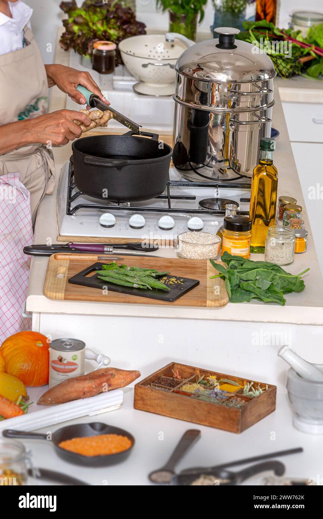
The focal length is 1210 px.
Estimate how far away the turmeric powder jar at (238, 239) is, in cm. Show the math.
Opposite edges: (236, 215), (236, 256)
True size: about 9.5 cm
Apparent size = 256 - 215 = 41 px
Distance from the camera = focal length * true size / apparent size = 1210 * 9.5 / 41 = 280.4 cm
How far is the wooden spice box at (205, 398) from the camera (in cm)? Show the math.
Opposite edges: (139, 382), (271, 413)
True size: about 27.6 cm
Apparent size = sqrt((271 - 139)^2 + (413 - 382)^2) = 136 px
Distance from the camera = focal length * true size / apparent size = 1210 * 27.6 / 136 = 245.6 cm
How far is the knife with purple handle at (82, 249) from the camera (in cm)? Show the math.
Opposite edges: (23, 250), (158, 246)
True size: about 31.3 cm
Apparent size = sqrt((158 - 23)^2 + (250 - 246)^2) = 135 px
Distance from the camera = focal length * true size / apparent size = 1210 * 31.3 / 135 = 280.5 cm
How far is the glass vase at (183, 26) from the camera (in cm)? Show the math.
Opposite edges: (193, 14), (193, 41)
True size: about 10.6 cm
Apparent size = 41 - 14 = 27 px
Distance from the camera = focal length * true size / apparent size = 1210 * 10.6 / 27 = 475.0 cm
